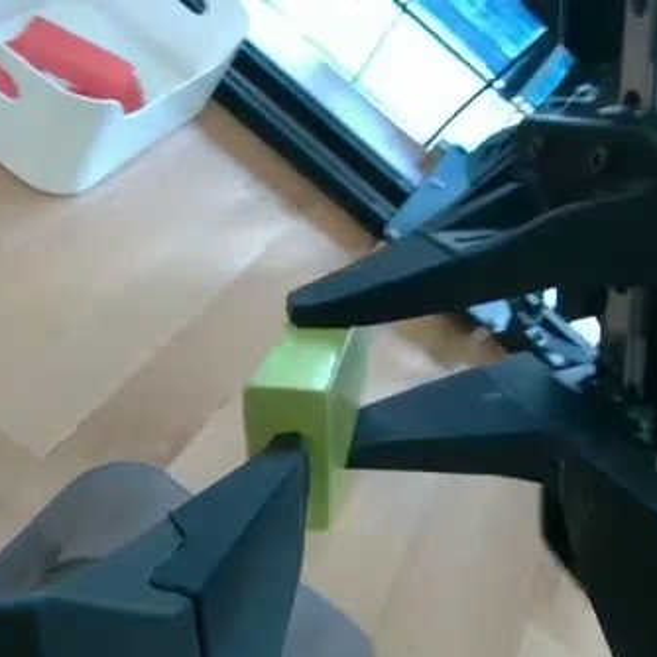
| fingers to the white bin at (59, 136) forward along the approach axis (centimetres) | 26.8 |
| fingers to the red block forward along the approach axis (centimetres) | 31.7 |
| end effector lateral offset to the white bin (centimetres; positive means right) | -17.8 |
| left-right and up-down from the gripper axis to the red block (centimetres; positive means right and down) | (-17.3, -8.9) |
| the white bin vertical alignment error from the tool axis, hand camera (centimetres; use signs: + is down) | -5.2 |
